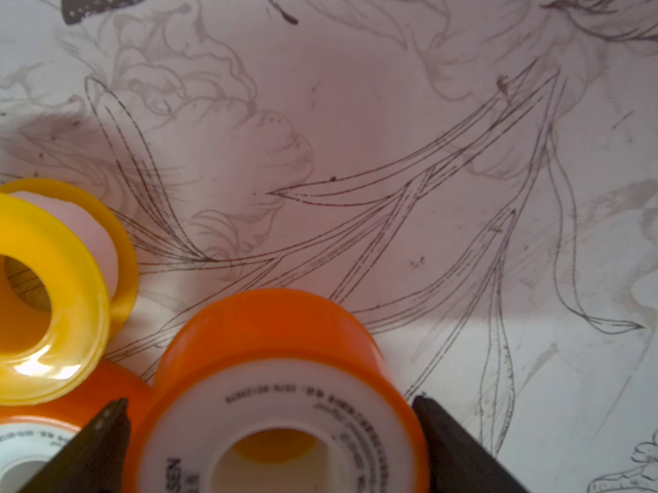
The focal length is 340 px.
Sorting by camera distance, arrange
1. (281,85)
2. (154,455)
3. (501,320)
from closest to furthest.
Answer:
1. (154,455)
2. (281,85)
3. (501,320)

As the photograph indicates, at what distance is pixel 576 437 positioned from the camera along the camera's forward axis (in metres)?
0.157

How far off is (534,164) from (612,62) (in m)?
0.034

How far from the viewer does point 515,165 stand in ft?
0.398

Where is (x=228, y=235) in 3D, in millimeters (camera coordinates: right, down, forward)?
(-34, -3, 110)

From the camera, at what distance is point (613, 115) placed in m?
0.123

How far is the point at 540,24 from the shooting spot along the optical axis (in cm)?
11.1

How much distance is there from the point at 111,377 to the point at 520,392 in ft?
0.488

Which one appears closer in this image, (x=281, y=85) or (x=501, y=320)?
(x=281, y=85)

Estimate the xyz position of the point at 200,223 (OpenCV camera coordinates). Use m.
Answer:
(-0.043, -0.007, 0.107)

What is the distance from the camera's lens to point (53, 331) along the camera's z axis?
8.4cm

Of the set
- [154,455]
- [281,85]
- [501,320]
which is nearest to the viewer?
[154,455]

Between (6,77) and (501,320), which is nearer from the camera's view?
(6,77)

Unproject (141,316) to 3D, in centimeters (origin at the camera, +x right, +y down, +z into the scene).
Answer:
(-6.5, 2.3, 11.2)

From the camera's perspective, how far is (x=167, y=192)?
4.03 inches

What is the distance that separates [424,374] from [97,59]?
0.147 meters

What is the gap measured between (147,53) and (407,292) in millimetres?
110

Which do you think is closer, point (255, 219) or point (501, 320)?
point (255, 219)

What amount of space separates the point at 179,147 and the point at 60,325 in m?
0.058

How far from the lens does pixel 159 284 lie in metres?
0.110

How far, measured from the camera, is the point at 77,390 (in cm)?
9.9

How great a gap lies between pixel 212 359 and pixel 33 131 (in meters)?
0.088

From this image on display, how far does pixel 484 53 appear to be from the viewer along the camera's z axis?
110 mm
